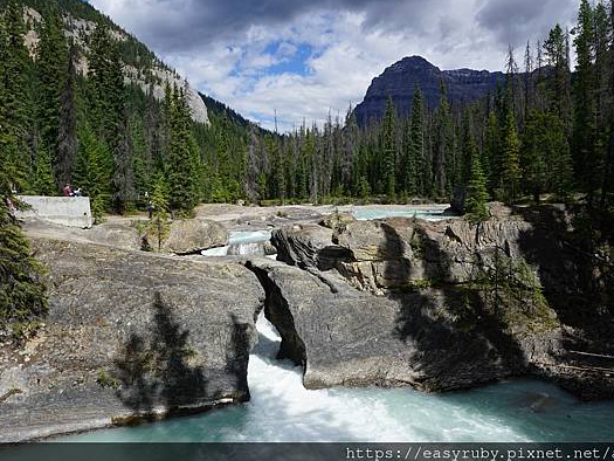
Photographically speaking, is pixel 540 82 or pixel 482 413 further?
pixel 540 82

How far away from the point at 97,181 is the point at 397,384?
118ft

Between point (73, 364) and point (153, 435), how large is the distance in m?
3.81

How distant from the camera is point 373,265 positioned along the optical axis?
67.3 feet

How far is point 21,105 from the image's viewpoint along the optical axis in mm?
44684

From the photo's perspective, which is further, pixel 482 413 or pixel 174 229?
pixel 174 229

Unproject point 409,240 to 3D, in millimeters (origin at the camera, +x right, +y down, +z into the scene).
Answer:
(4746, 458, 20990)

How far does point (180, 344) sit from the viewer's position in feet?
54.6

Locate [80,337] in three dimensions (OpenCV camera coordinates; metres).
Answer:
(-7.91, 3.73, 16.13)

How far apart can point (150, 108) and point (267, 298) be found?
63.2 m

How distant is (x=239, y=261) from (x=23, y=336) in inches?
337

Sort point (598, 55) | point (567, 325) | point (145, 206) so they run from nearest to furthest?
point (567, 325)
point (598, 55)
point (145, 206)

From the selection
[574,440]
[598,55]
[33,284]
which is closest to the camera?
[574,440]

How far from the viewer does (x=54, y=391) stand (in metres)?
15.0

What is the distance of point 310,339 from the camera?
59.0ft

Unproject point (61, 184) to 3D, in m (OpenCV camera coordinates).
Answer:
(-21.87, -4.12, 41.21)

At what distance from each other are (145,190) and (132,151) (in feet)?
15.0

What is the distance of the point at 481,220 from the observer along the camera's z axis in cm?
2162

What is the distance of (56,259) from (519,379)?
18343mm

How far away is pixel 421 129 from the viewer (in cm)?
7481

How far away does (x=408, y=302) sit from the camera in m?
19.7

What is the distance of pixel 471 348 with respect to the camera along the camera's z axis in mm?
18194

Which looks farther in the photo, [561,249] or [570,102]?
[570,102]
